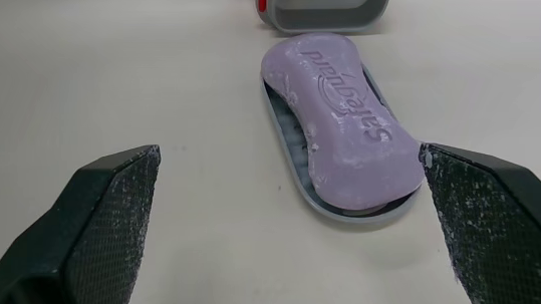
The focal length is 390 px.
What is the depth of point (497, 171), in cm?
7.4
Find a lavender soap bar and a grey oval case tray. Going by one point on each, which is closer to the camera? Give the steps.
Lavender soap bar: at (348, 123), depth: about 16.0 cm
Grey oval case tray: at (284, 134), depth: about 18.2 cm
Compare the depths: 16.0 < 18.2
Answer: lavender soap bar
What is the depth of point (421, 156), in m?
0.10
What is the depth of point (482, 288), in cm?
7.7
